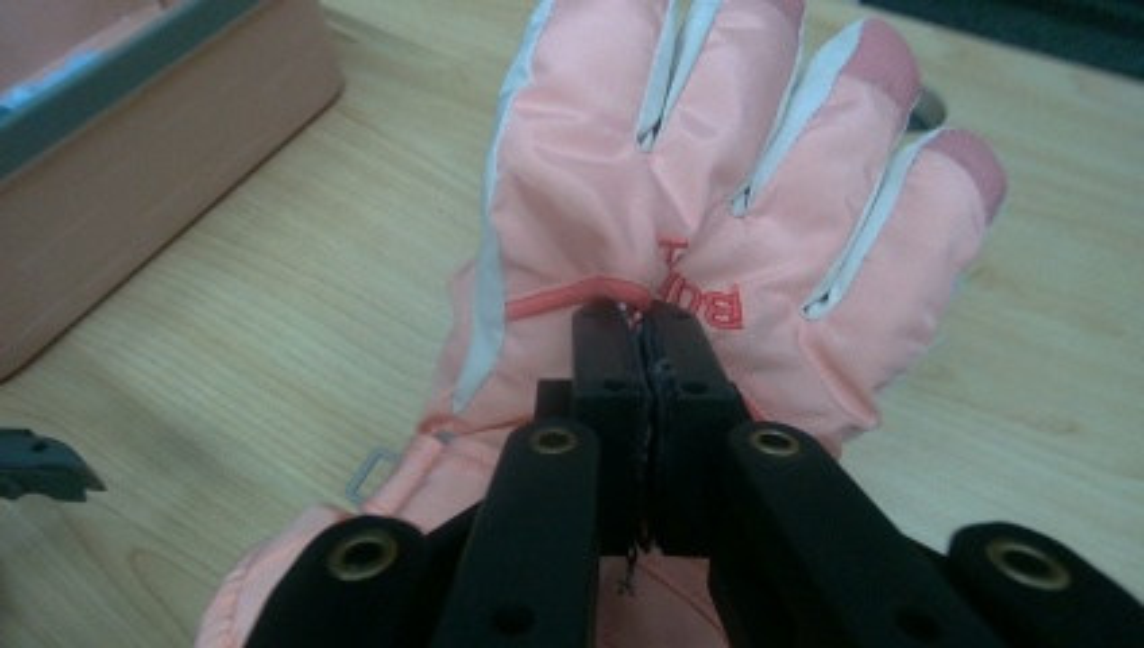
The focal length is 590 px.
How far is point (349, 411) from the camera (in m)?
0.242
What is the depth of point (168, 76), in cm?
24.4
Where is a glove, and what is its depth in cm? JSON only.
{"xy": [700, 184], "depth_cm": 12.4}
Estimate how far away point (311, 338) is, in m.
0.260
